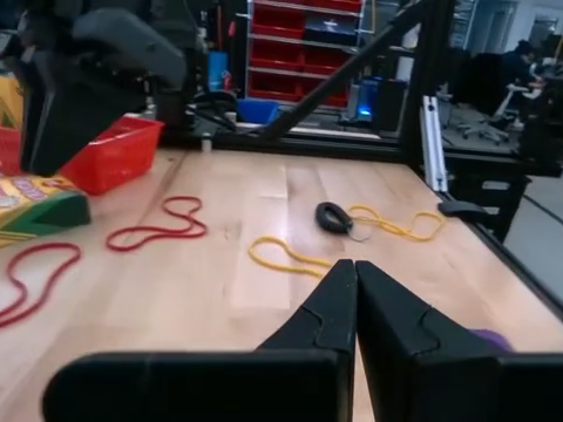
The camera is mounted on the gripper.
depth from camera for the spot at [534, 21]
Report lengths in cm.
385.3 cm
Which is nearer to us in this shot, the spot at [203, 123] or the spot at [302, 274]?
the spot at [302, 274]
What's the distance from my viewpoint to the spot at [52, 238] in cm?
32.3 cm
Determine whether the spot at [122, 287] is located at a distance greater than 70 cm from the camera. Write 1 for yes and 0 for no.
0
Is the separation between the spot at [526, 287] and the camera under 60 cm? Write 1 for yes and 0 for no.
1
